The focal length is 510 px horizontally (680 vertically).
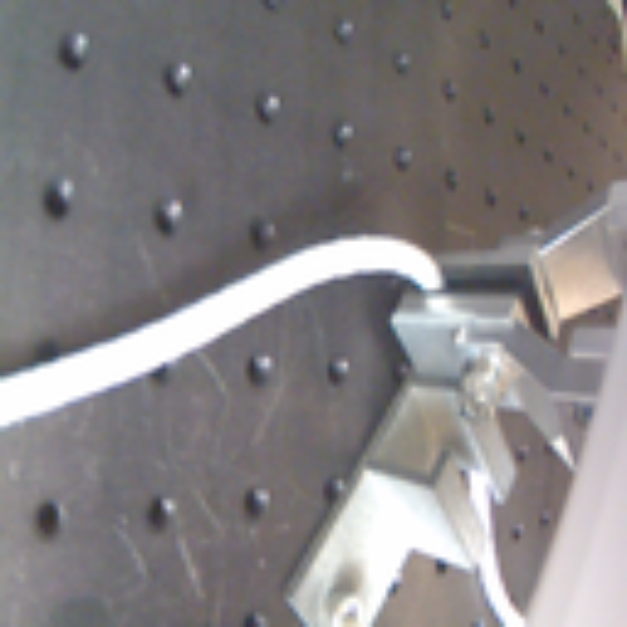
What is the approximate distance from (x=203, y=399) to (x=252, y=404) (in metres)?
0.013

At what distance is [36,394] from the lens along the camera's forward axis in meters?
0.086

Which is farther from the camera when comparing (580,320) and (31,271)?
(580,320)

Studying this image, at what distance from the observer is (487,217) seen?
7.30 inches

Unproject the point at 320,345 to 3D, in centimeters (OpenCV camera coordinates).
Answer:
(0.3, 0.7, 13.7)

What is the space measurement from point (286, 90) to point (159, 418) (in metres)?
0.071

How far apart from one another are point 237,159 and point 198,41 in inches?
0.95

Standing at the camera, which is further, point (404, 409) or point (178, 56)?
point (404, 409)

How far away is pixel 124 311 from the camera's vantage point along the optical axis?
0.347ft

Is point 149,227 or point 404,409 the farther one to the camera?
point 404,409

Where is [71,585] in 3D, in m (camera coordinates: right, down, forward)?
(-0.051, 0.043, 0.096)

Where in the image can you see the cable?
(222, 306)

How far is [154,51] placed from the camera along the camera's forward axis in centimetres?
11.1

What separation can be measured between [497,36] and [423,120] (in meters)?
0.065

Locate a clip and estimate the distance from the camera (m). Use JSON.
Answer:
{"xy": [404, 477], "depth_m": 0.133}

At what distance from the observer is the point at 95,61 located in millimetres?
102

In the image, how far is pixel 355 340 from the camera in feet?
0.474

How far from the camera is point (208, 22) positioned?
0.119m

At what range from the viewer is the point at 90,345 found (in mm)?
101
